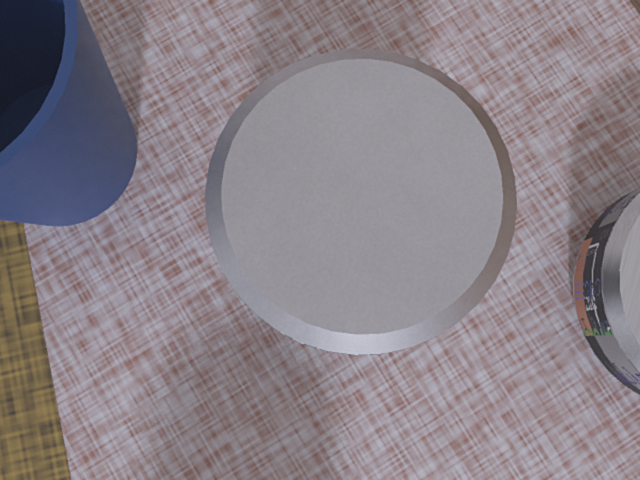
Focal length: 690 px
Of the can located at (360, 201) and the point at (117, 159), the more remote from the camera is the point at (117, 159).
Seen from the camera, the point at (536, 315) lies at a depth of 26 centimetres.
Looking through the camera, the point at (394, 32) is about 28 centimetres away.
